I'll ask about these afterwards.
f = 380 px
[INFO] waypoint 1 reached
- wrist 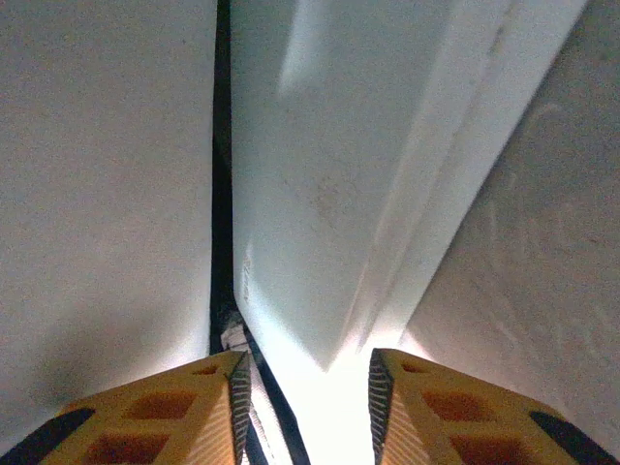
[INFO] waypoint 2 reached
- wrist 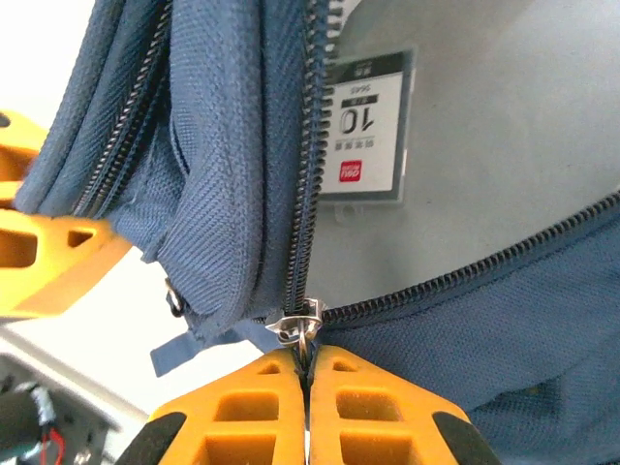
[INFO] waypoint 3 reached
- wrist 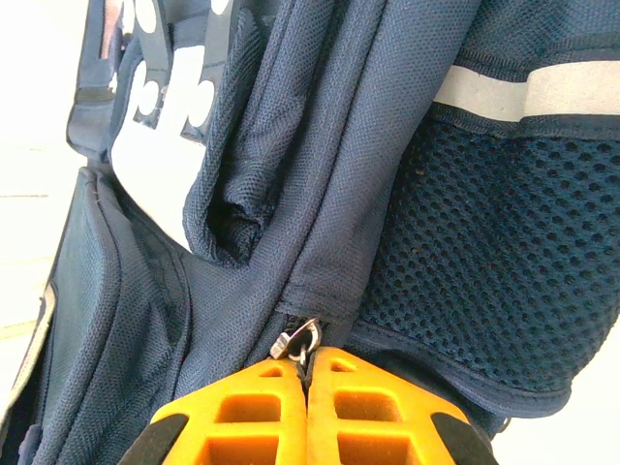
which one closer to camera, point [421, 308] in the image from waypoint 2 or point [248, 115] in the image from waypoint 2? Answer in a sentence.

Point [248, 115] in the image from waypoint 2 is closest.

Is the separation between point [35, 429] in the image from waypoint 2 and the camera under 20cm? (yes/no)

no

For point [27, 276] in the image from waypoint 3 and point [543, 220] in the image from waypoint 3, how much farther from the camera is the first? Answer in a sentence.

Point [27, 276] in the image from waypoint 3 sits 51.7cm further back.

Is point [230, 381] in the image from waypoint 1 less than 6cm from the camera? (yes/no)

no

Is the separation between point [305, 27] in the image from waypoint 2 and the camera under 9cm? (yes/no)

yes

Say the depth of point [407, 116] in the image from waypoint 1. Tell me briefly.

Roughly 5.8cm from the viewpoint.

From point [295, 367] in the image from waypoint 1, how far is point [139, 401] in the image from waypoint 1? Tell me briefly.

About 6.4cm.

